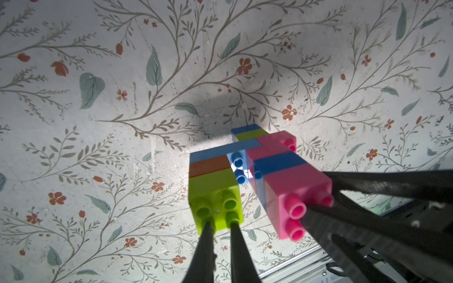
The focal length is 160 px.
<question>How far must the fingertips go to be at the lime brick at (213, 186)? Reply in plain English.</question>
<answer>My estimate: 2.6 cm.</answer>
